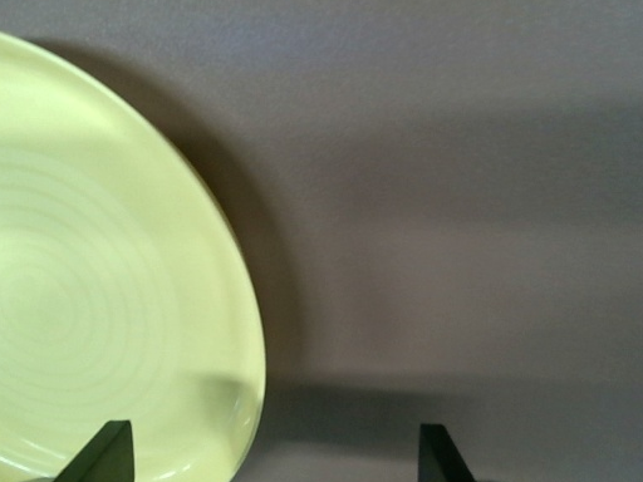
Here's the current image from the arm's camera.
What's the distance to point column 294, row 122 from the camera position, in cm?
13.8
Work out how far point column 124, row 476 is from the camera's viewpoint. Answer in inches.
5.5
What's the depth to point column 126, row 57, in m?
0.141
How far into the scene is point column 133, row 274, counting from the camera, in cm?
16.0
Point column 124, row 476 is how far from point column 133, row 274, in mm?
62
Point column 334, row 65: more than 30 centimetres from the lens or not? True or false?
false
